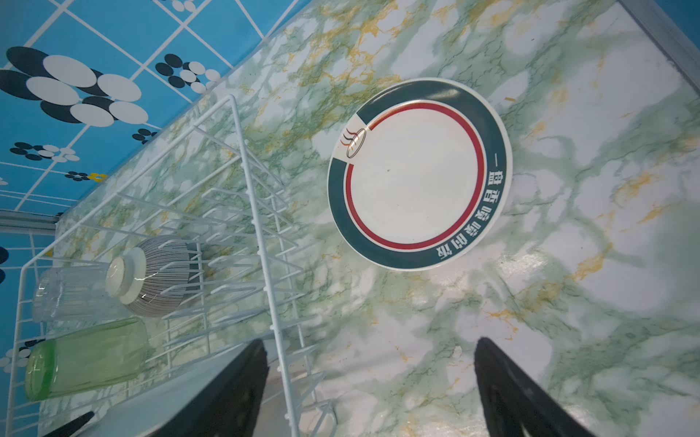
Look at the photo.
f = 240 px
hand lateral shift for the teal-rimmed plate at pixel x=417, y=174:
right by 5.1 centimetres
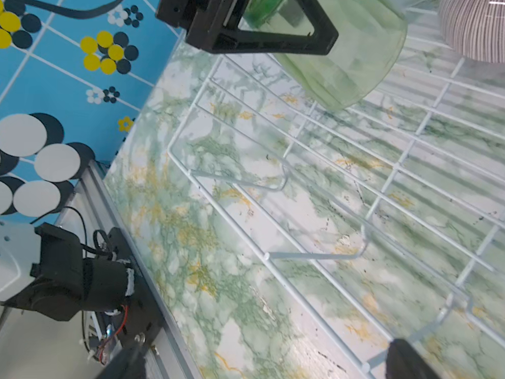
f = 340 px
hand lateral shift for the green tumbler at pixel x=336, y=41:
right by 4.9 centimetres
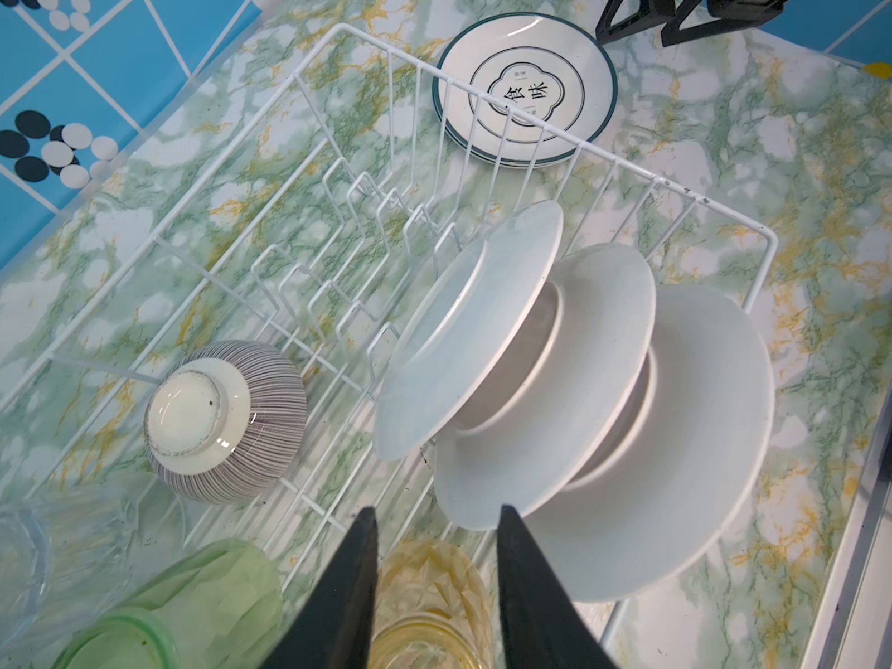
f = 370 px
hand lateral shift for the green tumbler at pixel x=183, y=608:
left by 12.9 centimetres
